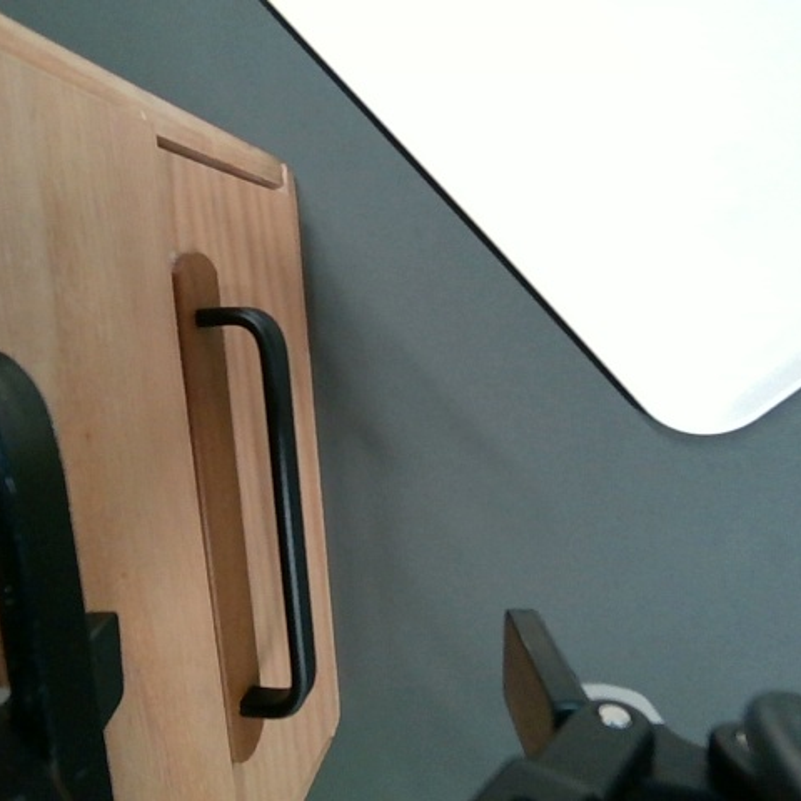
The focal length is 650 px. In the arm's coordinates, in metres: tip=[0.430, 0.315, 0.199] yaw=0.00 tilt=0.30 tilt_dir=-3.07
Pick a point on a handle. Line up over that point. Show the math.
Handle: at (264, 701)
Spot straight below the gripper: (447, 438)
Gap right in the picture: about -0.055 m
Gap up in the picture: about -0.087 m
Picture right, in the arm's axes = (cos(yaw), sin(yaw)) = (cos(0.00), sin(0.00)) = (1.000, 0.000)
Picture up, in the arm's axes = (-sin(yaw), cos(yaw)) = (0.000, 1.000)
Move = gap right * picture right + gap up * picture up = -0.055 * (1.000, 0.000) + (-0.087) * (0.000, 1.000) = (-0.055, -0.087) m
Target = tip + move = (0.430, 0.315) + (-0.055, -0.087) = (0.375, 0.228) m
Distance to move = sqrt((-0.055)^2 + (-0.087)^2) = 0.103 m
Lined up before moving (within 0.02 m)? 0.103 >= 0.02, so no
